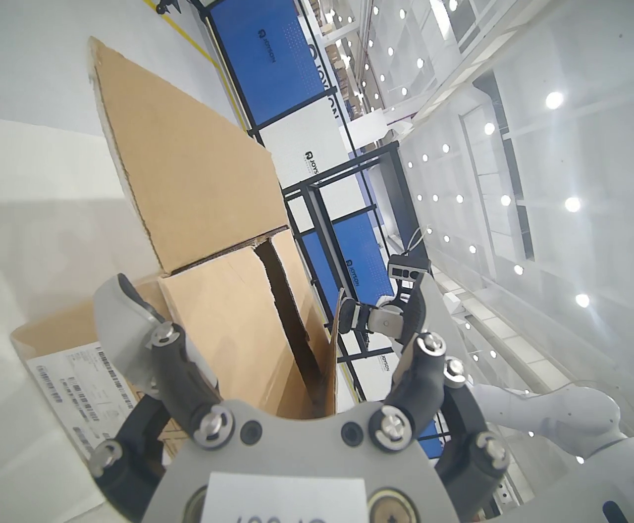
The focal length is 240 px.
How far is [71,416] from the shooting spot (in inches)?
6.58

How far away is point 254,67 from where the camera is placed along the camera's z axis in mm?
2701

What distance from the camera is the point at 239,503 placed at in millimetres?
50

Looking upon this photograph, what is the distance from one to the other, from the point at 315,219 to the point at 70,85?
1.209 meters

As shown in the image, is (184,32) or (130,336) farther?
(184,32)

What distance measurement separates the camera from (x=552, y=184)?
3449mm

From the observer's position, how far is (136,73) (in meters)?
0.112

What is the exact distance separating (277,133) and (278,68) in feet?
2.342

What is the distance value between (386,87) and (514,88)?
8.016 ft

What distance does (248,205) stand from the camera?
21.4 cm

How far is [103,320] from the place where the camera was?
0.085 meters

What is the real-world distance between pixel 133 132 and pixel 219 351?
11.7 cm

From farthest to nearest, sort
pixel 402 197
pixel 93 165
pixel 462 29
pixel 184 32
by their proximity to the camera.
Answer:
pixel 462 29, pixel 184 32, pixel 402 197, pixel 93 165

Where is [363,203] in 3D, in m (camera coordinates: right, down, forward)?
(0.753, -0.776, 2.942)

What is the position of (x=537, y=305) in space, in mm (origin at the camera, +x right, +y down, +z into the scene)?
(4912, 837, 4685)

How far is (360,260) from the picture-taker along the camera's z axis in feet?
10.207

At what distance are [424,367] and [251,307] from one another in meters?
0.125

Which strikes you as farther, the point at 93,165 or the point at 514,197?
the point at 514,197

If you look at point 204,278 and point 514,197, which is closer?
point 204,278

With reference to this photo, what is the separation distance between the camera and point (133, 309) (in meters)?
0.087

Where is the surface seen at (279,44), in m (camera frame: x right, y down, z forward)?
(-0.270, -2.529, 2.589)

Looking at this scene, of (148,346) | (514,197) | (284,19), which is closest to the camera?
(148,346)

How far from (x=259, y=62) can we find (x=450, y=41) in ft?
11.042
